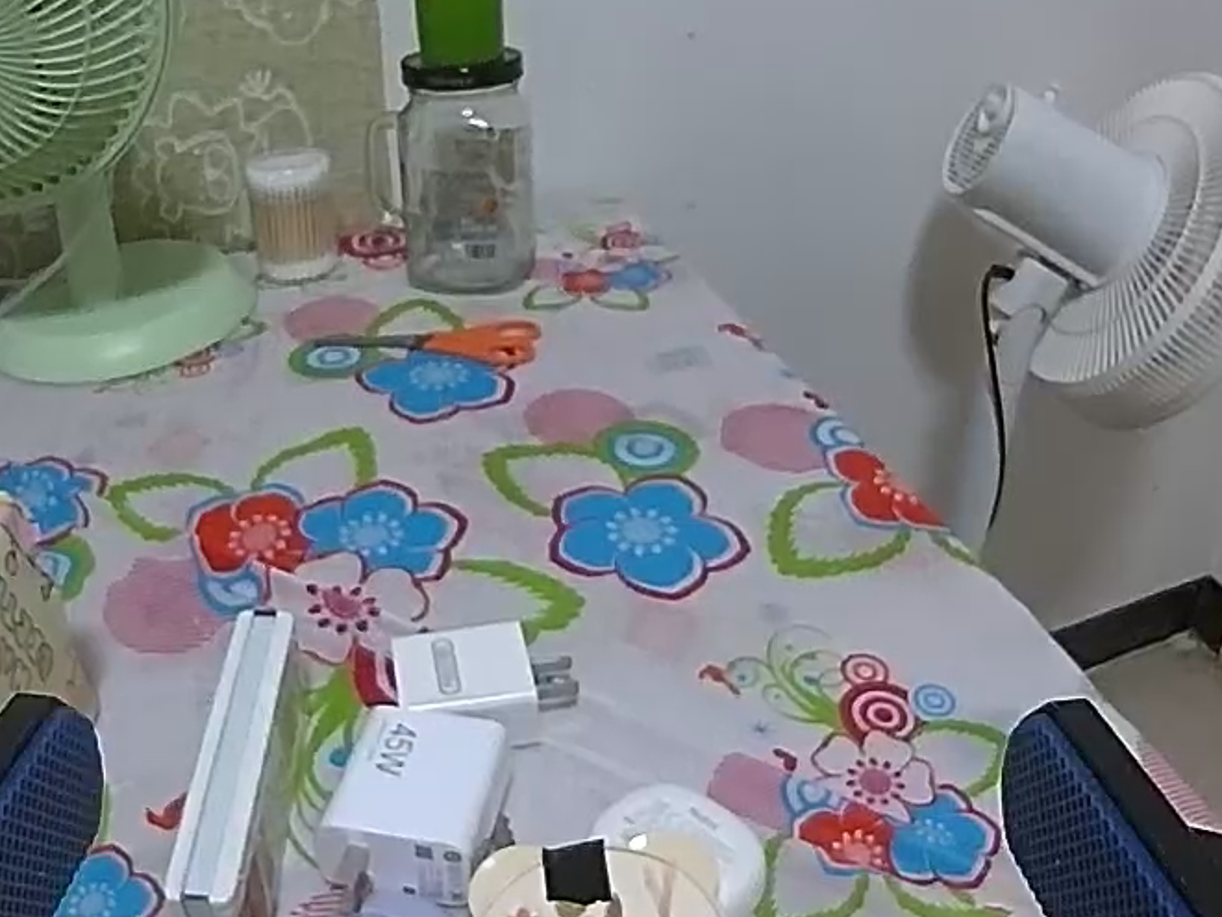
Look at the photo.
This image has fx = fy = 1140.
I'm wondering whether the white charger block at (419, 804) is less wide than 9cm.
Yes.

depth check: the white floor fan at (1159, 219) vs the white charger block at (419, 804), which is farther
white floor fan

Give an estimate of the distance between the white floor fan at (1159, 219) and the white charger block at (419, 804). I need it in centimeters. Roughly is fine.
70

